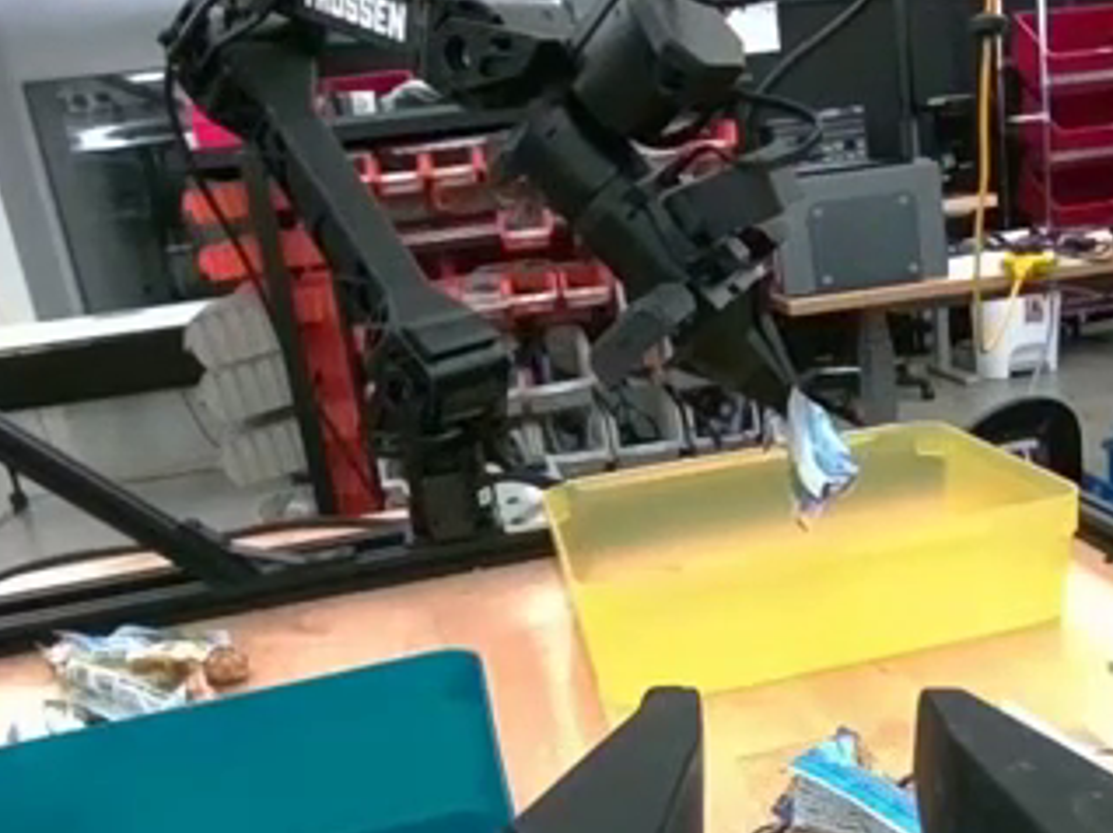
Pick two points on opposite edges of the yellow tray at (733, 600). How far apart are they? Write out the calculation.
True size ≈ 24.3 cm
Edges: (575, 603), (1075, 494)
Size in pixels = √((1075 - 575)² + (603 - 494)²) = 512 px
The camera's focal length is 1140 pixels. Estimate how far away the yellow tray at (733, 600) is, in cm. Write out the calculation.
Depth = focal length · true size / size in pixels = 1140 · 24.3 / 512 = 54.1 cm
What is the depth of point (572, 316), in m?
2.433
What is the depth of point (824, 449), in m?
0.607
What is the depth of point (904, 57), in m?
4.495
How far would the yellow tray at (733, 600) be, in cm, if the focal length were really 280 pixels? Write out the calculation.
Depth = focal length · true size / size in pixels = 280 · 24.3 / 512 = 13.3 cm
